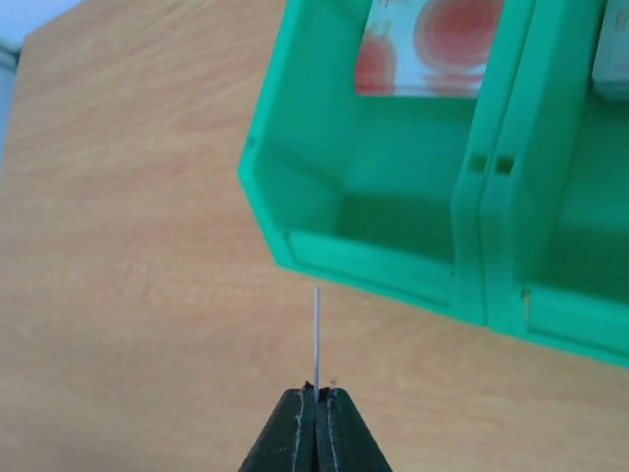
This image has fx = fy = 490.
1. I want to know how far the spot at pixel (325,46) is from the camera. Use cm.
25.5 cm
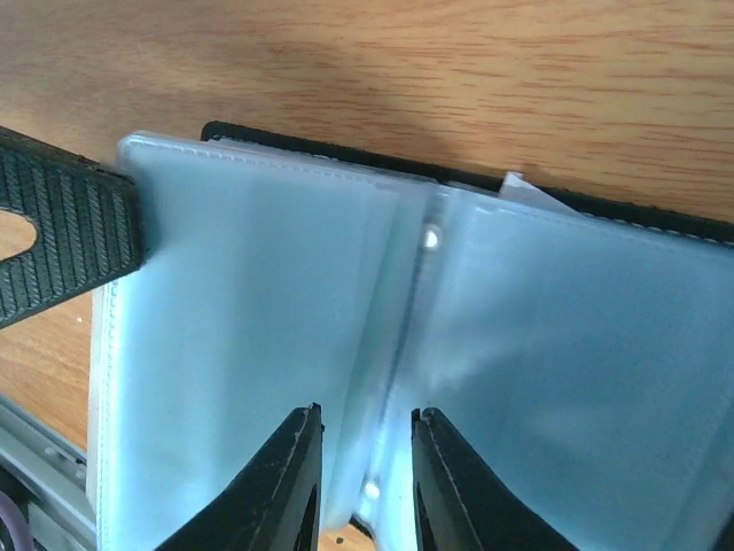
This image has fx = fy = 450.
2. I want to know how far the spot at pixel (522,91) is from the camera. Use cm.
9.4 cm
